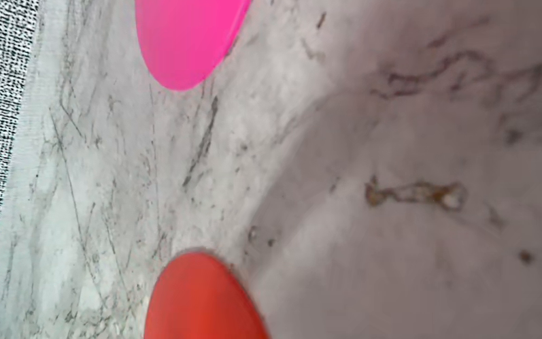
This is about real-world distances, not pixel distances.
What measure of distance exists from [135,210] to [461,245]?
12.7 centimetres

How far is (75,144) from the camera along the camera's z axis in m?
0.236

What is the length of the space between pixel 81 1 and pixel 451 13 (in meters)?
0.210

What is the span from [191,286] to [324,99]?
0.068 meters

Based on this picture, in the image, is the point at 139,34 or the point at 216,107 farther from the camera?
the point at 139,34

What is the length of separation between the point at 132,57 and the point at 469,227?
14.3cm

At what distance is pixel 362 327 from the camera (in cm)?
8.8

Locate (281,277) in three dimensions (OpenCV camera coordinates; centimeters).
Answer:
(0.2, 2.3, 10.6)

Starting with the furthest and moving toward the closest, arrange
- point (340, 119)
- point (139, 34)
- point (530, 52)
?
point (139, 34) > point (340, 119) > point (530, 52)

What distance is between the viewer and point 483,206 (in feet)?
0.235

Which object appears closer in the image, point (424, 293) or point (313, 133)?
point (424, 293)

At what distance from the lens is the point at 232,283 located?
4.65 inches

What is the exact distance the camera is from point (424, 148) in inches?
3.13

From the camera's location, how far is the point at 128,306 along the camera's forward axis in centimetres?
17.3

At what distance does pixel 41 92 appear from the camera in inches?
11.63

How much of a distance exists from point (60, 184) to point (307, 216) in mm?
204

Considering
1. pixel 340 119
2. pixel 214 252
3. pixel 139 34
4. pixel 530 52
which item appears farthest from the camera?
pixel 139 34

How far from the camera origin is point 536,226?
66mm

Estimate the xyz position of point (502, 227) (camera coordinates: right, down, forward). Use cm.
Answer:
(3.3, 0.8, 7.0)

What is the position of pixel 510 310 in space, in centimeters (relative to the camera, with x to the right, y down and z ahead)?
(3.3, 1.9, 6.8)

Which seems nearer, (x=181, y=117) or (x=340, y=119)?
(x=340, y=119)

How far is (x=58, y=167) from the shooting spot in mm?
260

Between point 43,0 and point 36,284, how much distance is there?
0.182m
